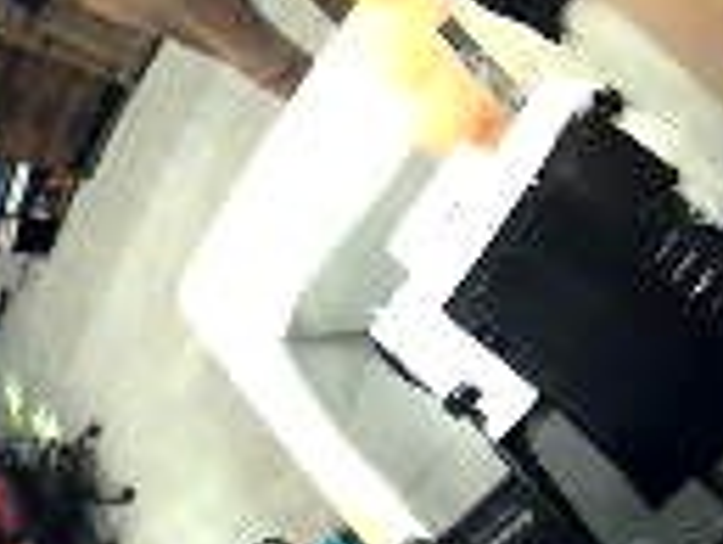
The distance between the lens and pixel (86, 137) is 189 centimetres.
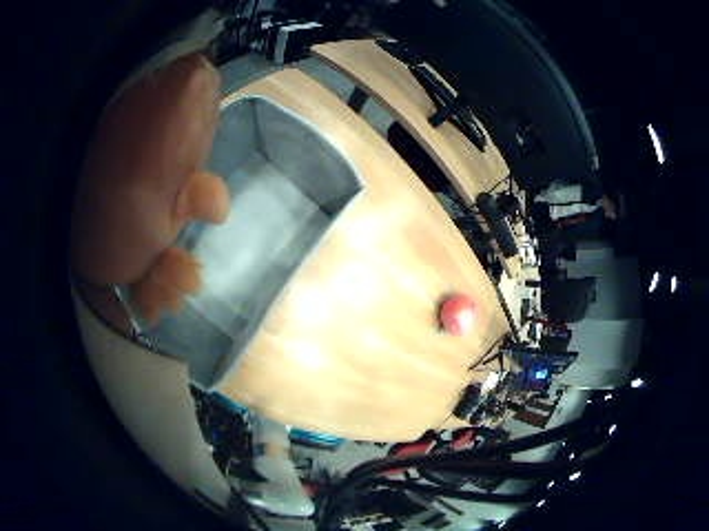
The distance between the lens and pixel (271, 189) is 29 centimetres.
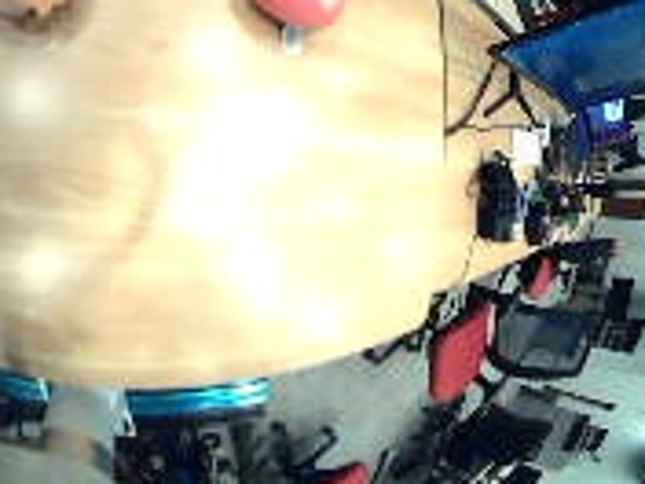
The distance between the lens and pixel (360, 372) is 167 centimetres.
